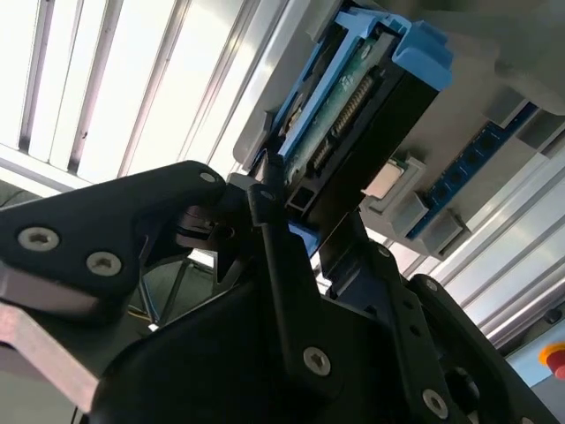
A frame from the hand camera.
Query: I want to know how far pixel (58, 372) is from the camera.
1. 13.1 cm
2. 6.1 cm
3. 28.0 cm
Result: 2
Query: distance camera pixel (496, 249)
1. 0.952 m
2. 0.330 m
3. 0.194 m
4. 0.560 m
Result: 2
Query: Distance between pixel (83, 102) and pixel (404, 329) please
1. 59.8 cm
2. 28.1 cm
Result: 2
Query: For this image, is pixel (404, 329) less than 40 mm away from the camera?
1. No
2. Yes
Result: 1
